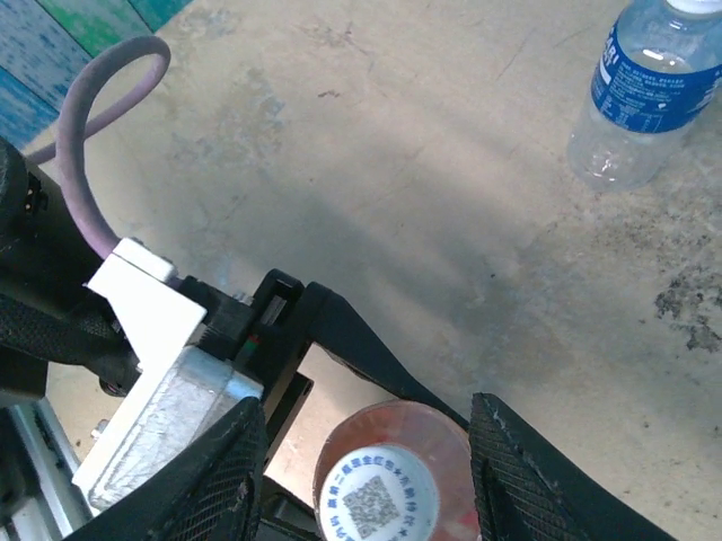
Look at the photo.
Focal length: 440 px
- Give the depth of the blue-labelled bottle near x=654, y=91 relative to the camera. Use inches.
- About 9.1 in
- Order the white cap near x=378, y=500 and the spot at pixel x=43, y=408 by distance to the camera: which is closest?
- The white cap near x=378, y=500
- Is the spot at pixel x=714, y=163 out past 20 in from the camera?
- No
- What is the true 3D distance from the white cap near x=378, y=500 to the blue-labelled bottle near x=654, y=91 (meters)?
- About 0.244 m
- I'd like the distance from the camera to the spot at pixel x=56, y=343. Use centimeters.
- About 15.3 cm
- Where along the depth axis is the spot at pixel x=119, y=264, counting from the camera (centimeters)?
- About 11.6 cm
